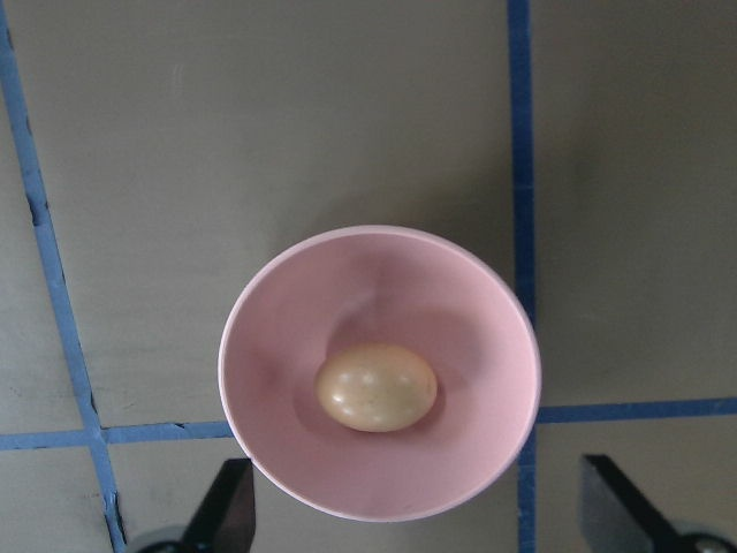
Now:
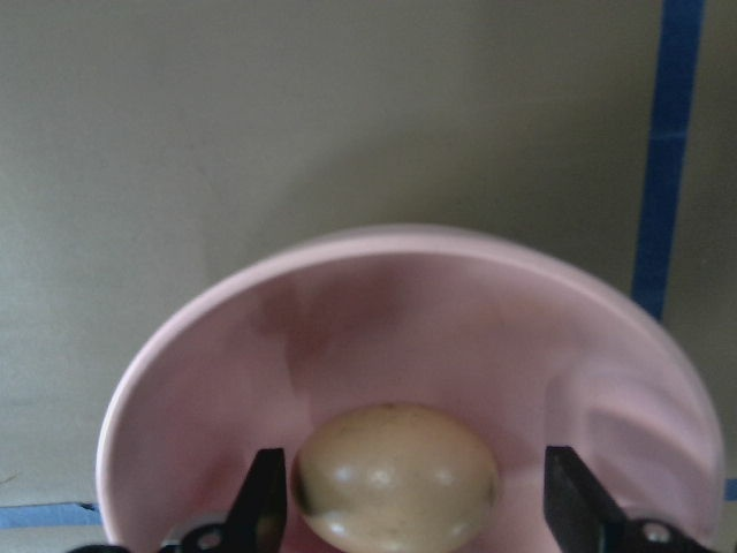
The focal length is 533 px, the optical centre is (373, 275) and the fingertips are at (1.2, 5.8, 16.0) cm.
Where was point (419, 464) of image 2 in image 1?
[389, 372]
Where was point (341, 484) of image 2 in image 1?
[343, 382]
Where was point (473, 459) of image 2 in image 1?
[422, 371]
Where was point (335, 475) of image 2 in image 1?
[340, 377]
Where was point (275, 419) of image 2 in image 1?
[305, 354]
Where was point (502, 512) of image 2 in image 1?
[445, 416]
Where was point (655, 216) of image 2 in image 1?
[522, 232]
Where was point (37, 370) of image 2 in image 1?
[160, 328]
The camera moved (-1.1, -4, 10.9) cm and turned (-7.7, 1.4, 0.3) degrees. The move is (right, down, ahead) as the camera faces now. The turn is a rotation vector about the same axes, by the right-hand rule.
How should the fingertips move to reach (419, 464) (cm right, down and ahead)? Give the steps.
In image 1: (389, 372)
Lens distortion: small
With the camera's turn undone = (389, 372) rotated by (7.7, -1.4, -0.3) degrees = (376, 299)
Shift in y = 299 - 464 = -165 px
Pixels from centre = 299 - 275 = 24 px
Depth = (focal length * move down - pixels from centre * move ahead) / shift = (533 * (-4) - 24 * 10.9) / (-165) = (-2132 - 261.6) / (-165) = -2393.6 / (-165) = 14.5 cm
Right of the camera = (x - centre x) * depth / focal length = (419 - 373) * 14.5 / 533 = 1.3 cm
Down from the camera = (y - centre y) * depth / focal length = (464 - 275) * 14.5 / 533 = 5.1 cm
Offset = (right, down, depth) - fingertips = (1.3, 5.1, 14.5) - (1.2, 5.8, 16.0) = (0.1, -0.7, -1.5) cm
Between the fingers? yes
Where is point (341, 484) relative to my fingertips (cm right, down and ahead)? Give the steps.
In image 1: (343, 382)
Lens distortion: small
With the camera's turn undone = (343, 382) rotated by (7.7, -1.4, -0.3) degrees = (331, 309)
Shift in y = 309 - 484 = -175 px
Pixels from centre = 309 - 275 = 34 px
Depth = (focal length * move down - pixels from centre * move ahead) / shift = (533 * (-4) - 34 * 10.9) / (-175) = (-2132 - 370.6) / (-175) = -2502.6 / (-175) = 14.3 cm
Right of the camera = (x - centre x) * depth / focal length = (341 - 373) * 14.3 / 533 = -0.9 cm
Down from the camera = (y - centre y) * depth / focal length = (484 - 275) * 14.3 / 533 = 5.6 cm
Offset = (right, down, depth) - fingertips = (-0.9, 5.6, 14.3) - (1.2, 5.8, 16.0) = (-2.1, -0.2, -1.7) cm
Between the fingers? maybe
